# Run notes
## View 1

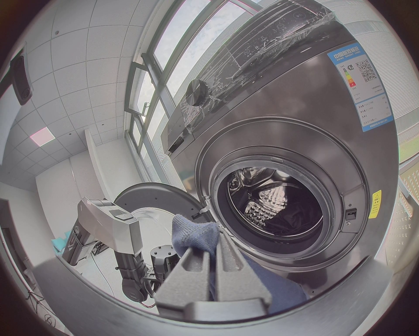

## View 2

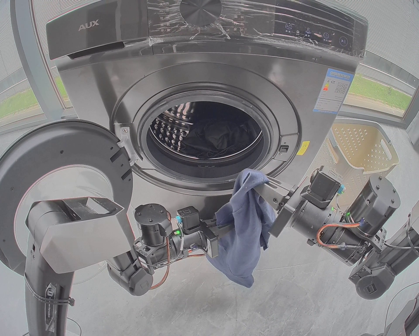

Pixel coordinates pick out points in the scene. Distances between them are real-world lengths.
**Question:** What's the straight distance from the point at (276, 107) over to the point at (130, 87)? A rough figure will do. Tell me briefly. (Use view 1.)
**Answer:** My estimate is 291 cm.

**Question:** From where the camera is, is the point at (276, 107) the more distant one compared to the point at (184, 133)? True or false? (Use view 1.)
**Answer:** False.

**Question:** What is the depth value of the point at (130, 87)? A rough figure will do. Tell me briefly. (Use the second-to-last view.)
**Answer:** 177 cm or so.

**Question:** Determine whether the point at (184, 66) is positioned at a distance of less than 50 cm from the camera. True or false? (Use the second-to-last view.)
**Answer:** False.

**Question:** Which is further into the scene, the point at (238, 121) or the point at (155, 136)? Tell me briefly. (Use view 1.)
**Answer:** The point at (155, 136) is further away.

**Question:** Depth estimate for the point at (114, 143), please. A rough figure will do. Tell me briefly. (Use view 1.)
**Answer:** It's about 317 cm away.

